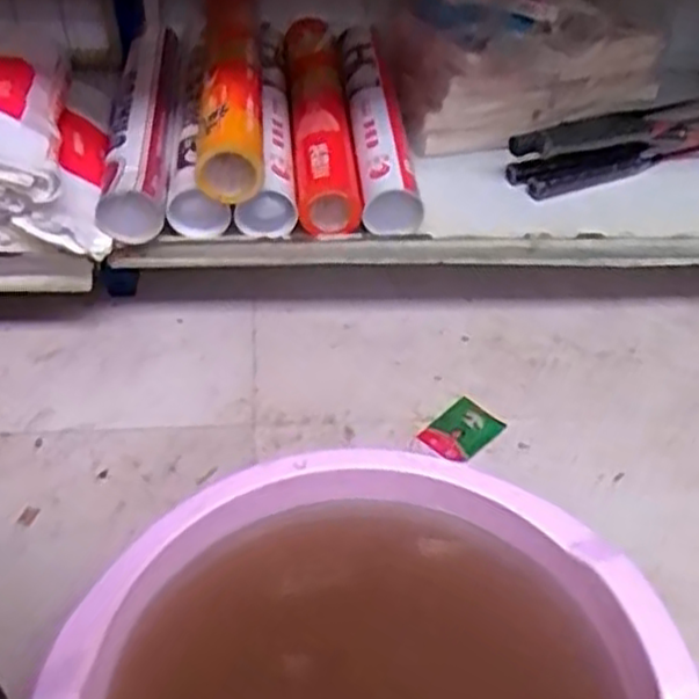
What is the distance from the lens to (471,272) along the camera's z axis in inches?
40.59

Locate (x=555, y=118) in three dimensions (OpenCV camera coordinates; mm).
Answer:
(238, -266, 992)

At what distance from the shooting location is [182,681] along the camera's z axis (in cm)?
72.2

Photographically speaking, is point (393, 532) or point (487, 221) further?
point (487, 221)

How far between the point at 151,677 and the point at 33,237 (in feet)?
1.355

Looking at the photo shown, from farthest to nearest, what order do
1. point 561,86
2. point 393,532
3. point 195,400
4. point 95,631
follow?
1. point 561,86
2. point 195,400
3. point 393,532
4. point 95,631

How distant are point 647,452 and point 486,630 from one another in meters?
0.342

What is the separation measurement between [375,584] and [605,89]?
2.423ft

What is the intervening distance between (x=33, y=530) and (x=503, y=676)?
16.71 inches

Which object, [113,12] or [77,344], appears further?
[113,12]

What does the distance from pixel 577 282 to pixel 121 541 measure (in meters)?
0.583

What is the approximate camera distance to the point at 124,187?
82.6cm

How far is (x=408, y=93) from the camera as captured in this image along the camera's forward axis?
1007 millimetres

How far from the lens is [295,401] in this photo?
88.1cm

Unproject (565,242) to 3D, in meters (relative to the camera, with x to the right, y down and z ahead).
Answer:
(0.242, -0.119, 0.961)

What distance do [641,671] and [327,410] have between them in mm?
417

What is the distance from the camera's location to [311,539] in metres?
0.718

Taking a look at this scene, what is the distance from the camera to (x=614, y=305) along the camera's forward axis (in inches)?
40.60

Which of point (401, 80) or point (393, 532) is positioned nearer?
point (393, 532)

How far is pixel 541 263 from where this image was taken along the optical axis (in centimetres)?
97.6

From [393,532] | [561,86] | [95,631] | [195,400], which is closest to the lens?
[95,631]

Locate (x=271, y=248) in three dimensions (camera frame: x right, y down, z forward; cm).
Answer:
(-7.9, -10.3, 88.3)

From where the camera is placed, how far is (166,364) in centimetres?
90.7
